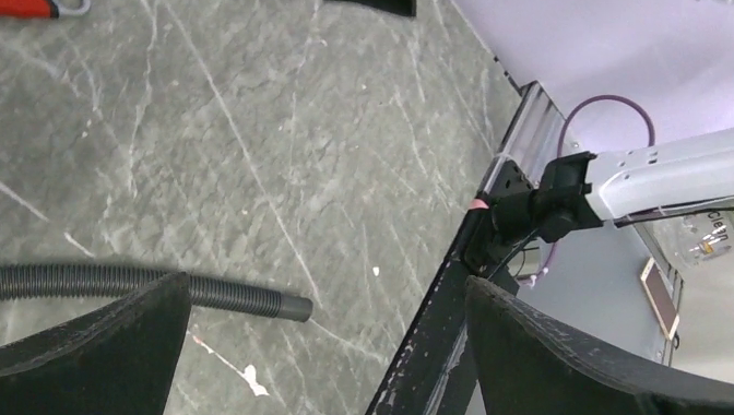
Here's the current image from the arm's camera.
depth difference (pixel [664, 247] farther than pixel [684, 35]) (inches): 12.5
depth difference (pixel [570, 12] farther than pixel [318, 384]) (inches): 10.7
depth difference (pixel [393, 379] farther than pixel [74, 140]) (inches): 5.4
